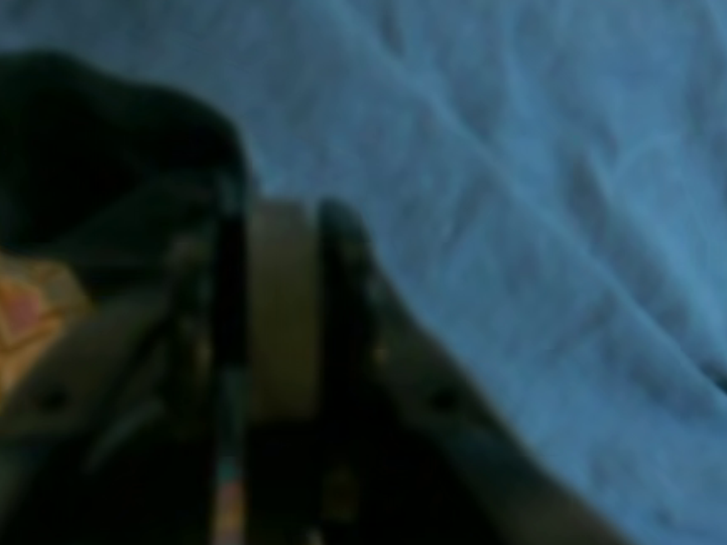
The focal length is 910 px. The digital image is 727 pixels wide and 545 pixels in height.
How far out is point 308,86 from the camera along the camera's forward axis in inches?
7.85

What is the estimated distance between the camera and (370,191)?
212mm

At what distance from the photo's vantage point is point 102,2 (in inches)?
6.92

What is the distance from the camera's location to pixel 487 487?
7.4 cm

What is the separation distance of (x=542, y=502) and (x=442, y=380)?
18mm

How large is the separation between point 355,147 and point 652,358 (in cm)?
12.3

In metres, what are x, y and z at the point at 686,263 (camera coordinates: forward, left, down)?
(0.287, -0.096, -0.002)

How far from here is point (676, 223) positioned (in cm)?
28.3

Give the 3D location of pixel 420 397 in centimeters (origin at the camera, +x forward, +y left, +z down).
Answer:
(8.5, -0.5, 1.2)

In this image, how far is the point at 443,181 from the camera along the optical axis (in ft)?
0.737

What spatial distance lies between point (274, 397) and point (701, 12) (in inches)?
8.98

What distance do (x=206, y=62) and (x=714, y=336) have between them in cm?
19.2

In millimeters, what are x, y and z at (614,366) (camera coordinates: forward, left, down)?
(270, -71, 28)

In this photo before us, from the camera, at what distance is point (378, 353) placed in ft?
0.296

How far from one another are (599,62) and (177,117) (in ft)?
0.470

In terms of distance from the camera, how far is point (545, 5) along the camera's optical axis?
0.792 ft

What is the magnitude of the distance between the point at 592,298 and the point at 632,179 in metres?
0.038

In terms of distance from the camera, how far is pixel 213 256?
4.00 inches
